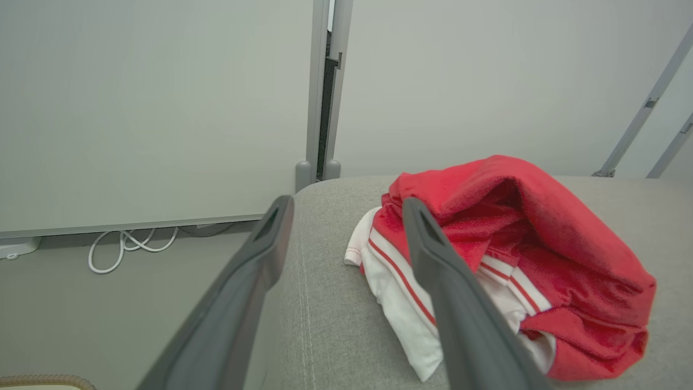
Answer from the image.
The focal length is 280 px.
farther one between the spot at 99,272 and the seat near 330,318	the spot at 99,272
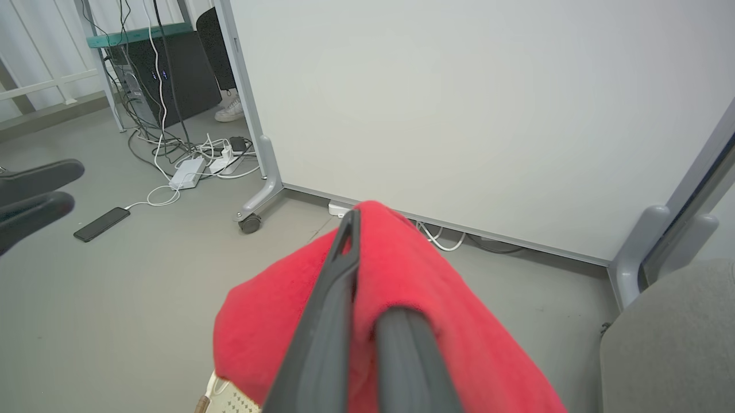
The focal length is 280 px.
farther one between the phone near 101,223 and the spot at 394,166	the phone near 101,223
